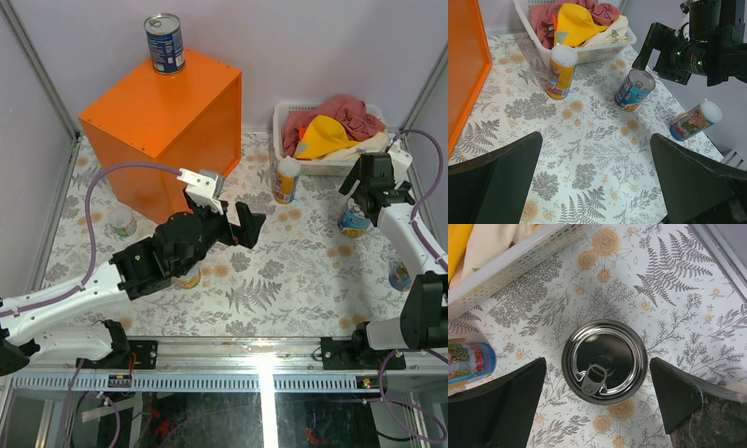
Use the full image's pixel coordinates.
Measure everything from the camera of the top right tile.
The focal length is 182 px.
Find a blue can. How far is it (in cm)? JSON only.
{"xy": [635, 89], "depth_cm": 49.7}
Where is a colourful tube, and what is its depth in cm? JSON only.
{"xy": [695, 120], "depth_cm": 50.8}
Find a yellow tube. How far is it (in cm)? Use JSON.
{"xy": [560, 71], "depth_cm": 42.7}
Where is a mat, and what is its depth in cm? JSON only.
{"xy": [597, 172], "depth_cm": 45.0}
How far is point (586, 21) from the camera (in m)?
0.540
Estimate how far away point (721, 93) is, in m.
0.614
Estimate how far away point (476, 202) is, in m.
0.073
